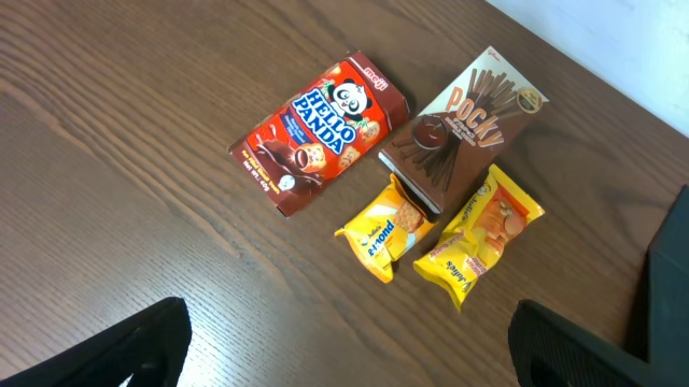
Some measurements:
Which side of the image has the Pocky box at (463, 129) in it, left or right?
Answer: Right
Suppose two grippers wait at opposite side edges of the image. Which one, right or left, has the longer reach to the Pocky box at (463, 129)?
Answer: Left
